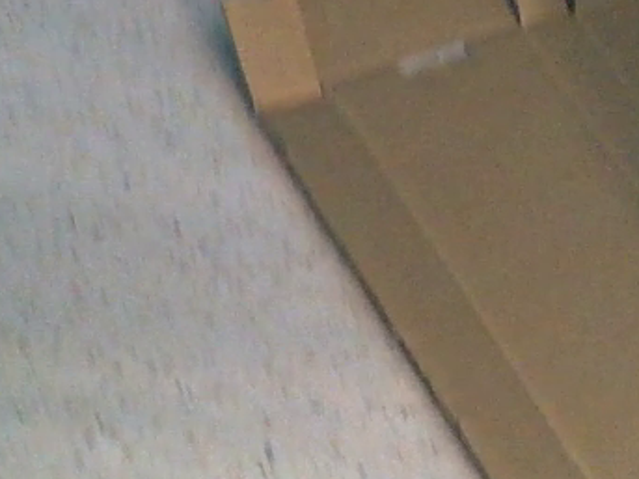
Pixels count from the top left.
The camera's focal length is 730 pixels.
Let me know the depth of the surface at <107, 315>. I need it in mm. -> About 264mm from the camera.
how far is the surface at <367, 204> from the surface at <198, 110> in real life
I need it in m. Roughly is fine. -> Just about 0.09m.
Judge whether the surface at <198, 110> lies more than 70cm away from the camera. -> No.
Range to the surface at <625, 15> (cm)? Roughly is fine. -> Around 50cm.
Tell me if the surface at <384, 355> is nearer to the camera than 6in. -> No.
